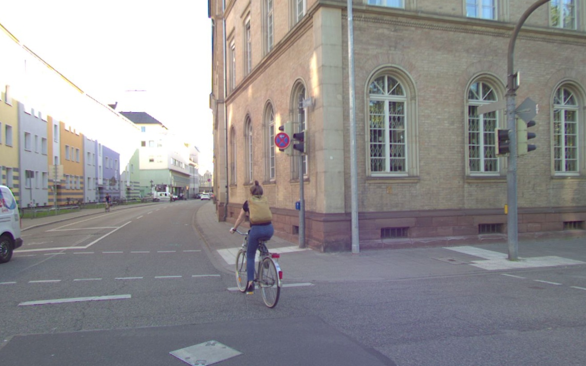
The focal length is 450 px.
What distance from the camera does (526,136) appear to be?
10.1 meters

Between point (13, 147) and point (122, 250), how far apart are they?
77.8 feet

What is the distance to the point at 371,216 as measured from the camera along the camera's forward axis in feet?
36.8

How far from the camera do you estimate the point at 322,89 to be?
10.9m

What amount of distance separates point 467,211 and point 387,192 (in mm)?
2482

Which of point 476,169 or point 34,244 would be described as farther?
point 34,244

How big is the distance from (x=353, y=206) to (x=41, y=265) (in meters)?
6.92

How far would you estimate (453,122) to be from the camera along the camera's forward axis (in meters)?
12.2

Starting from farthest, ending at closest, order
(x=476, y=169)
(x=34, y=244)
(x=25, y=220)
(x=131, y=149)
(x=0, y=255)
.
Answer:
(x=131, y=149) > (x=34, y=244) > (x=476, y=169) > (x=25, y=220) > (x=0, y=255)

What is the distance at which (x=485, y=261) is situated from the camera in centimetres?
979

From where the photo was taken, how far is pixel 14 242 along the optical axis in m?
10.3

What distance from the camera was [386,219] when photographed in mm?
11357

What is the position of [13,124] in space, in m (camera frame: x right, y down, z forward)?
(-19.40, -3.98, 30.46)

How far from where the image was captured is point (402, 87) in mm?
11982

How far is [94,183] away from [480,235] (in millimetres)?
48411

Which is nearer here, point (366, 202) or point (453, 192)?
point (366, 202)

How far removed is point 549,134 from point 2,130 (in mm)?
30467

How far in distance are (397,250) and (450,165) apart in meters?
2.86

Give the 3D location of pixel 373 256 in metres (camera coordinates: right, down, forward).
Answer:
(1.81, 1.62, 10.16)

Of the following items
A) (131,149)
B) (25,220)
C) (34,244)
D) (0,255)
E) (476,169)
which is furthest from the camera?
(131,149)

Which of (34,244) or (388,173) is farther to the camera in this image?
(34,244)

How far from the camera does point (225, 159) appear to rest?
879 inches

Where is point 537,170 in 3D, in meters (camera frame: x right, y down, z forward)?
(7.00, -0.35, 13.12)
